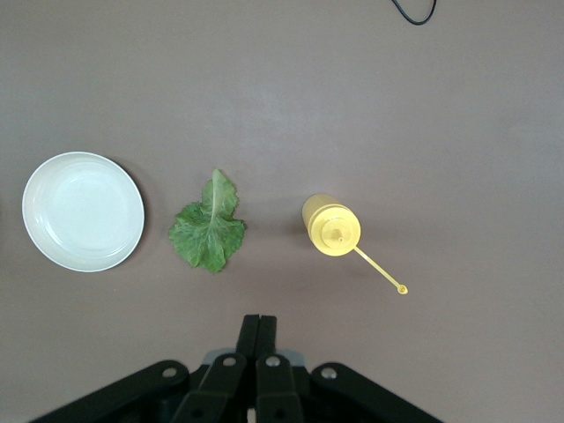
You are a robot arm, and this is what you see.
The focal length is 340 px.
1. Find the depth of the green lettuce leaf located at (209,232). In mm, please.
561
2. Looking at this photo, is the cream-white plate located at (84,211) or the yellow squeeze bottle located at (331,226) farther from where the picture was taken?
cream-white plate
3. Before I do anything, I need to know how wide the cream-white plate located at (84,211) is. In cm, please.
19.9
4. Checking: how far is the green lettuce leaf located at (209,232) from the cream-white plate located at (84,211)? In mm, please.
216
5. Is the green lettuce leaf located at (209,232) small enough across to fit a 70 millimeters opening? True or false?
False
